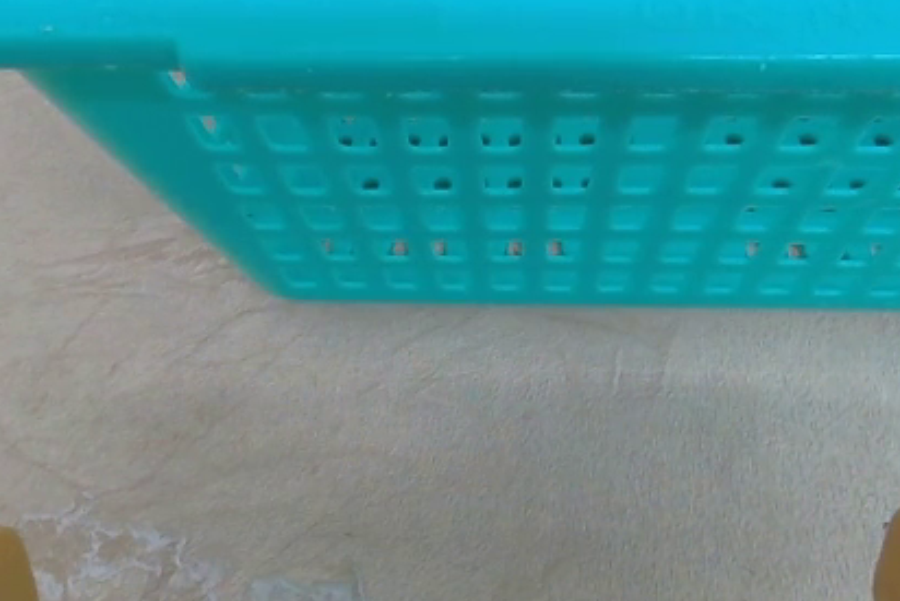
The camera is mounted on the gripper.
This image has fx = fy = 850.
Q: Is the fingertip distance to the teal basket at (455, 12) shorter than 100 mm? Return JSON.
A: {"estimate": true}
